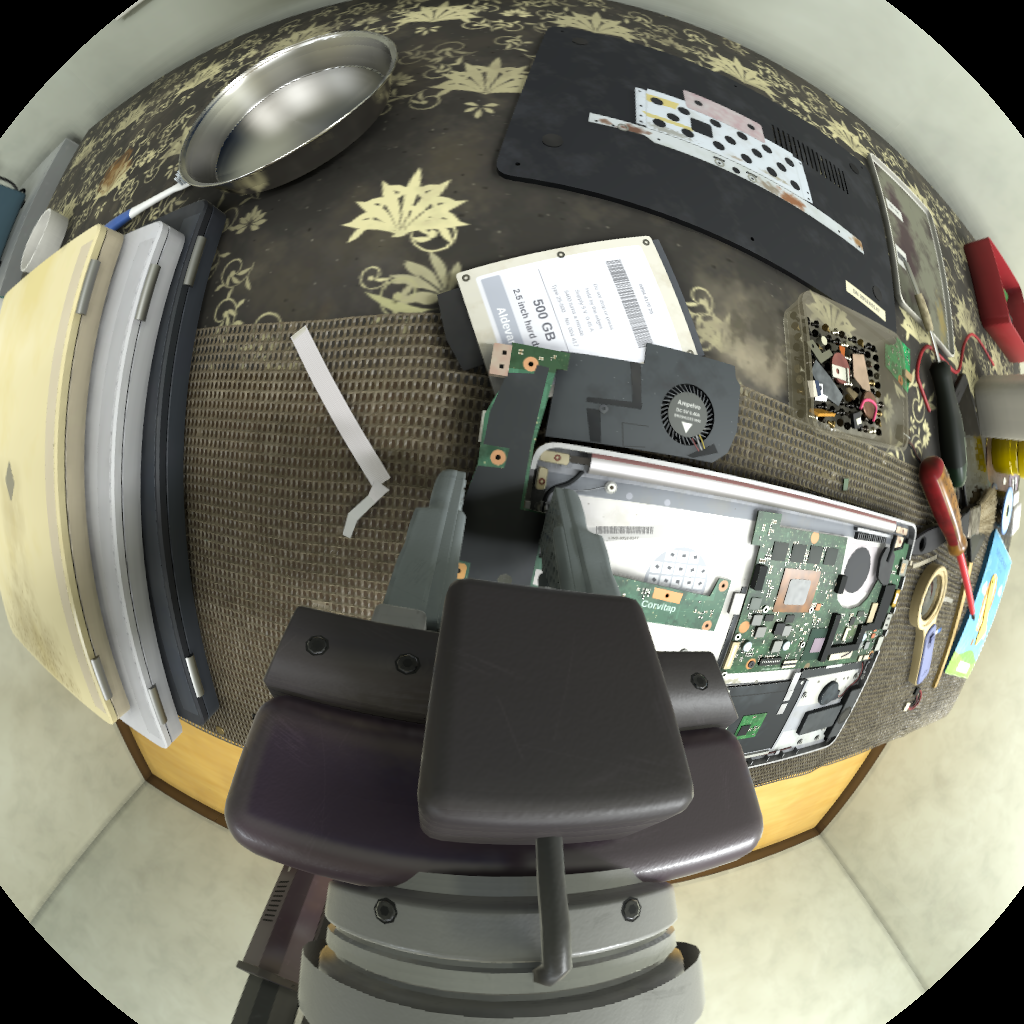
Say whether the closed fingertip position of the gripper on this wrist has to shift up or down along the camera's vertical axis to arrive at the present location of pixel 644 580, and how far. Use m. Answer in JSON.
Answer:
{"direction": "down", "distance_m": 0.035}

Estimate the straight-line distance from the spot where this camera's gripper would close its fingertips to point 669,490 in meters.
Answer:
0.078

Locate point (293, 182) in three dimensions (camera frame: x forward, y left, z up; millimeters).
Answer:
(143, 133, 200)

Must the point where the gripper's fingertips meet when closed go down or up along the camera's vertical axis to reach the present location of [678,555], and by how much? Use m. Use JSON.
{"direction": "down", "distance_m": 0.023}

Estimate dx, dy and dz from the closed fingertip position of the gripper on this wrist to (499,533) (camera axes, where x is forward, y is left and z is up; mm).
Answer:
(4, 2, -11)

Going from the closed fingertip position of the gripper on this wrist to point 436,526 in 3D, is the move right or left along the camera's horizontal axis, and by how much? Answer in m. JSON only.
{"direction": "left", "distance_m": 0.020}

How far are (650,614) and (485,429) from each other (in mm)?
118

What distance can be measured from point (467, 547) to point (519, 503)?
29mm

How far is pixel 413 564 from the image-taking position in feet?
0.326

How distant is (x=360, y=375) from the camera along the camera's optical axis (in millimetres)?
168

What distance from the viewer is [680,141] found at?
0.138 m

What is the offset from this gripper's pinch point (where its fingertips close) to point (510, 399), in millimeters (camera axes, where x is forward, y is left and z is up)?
(-6, -2, 44)

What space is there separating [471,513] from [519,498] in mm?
21

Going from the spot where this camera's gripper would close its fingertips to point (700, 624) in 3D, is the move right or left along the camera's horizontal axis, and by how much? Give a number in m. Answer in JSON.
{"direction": "right", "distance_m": 0.103}

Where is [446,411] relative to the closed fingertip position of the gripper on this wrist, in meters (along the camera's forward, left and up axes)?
(0.014, 0.027, 0.045)

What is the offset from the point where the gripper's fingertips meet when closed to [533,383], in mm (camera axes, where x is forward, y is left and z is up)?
(-6, -12, 51)

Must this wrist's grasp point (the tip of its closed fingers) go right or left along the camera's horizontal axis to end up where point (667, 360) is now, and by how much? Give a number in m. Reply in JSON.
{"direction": "right", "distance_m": 0.075}

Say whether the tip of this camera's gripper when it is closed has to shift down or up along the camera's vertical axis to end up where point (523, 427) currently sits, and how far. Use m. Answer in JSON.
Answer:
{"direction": "up", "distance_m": 0.033}

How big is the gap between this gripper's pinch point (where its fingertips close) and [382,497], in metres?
0.063

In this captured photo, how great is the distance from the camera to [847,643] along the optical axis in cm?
18.7
